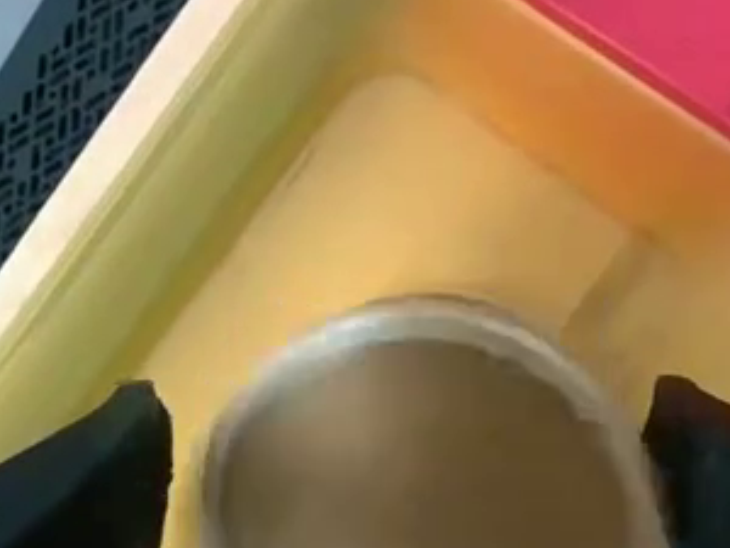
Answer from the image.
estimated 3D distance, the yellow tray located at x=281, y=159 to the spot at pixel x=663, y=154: 10.0 centimeters
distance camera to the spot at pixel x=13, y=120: 51.5 centimeters
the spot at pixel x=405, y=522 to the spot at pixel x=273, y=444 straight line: 2.1 centimeters
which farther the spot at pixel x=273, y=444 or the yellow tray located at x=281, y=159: the yellow tray located at x=281, y=159
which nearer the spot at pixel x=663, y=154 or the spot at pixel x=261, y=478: the spot at pixel x=261, y=478
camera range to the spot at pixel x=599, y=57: 15.6 centimeters
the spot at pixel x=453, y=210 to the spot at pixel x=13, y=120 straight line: 40.1 centimeters
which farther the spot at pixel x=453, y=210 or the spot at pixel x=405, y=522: the spot at pixel x=453, y=210
